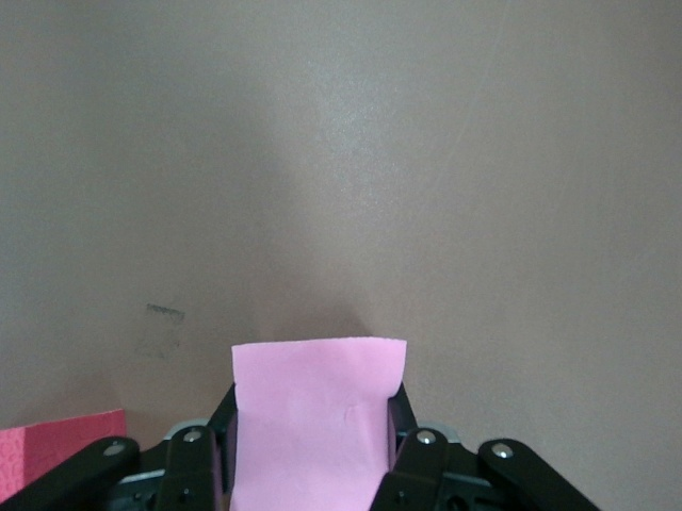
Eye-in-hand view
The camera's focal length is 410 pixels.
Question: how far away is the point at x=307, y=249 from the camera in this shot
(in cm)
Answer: I'd estimate 21.1 cm.

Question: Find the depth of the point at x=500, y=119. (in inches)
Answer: It's roughly 9.0 in from the lens.

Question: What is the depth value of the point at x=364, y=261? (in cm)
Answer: 20.9 cm from the camera.

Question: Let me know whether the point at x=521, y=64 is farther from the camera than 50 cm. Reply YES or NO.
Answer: NO

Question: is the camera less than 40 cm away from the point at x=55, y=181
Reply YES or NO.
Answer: YES

